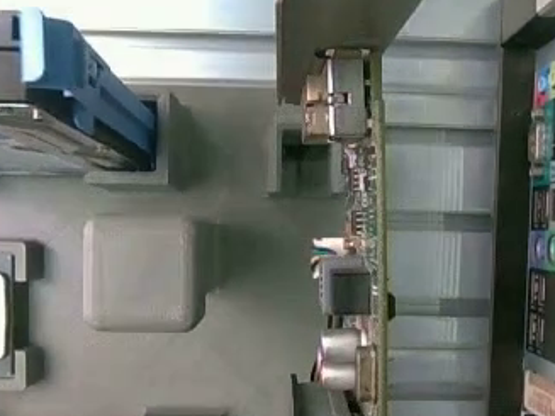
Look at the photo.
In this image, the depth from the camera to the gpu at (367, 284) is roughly 14 cm.
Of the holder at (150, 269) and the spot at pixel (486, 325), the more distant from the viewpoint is the spot at pixel (486, 325).
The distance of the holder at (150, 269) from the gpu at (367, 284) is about 6 cm.
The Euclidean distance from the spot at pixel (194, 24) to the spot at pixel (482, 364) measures 21 cm.
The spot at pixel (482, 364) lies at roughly 31 cm from the camera.
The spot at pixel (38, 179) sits 30 cm from the camera.
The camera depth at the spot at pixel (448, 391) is 31 cm.
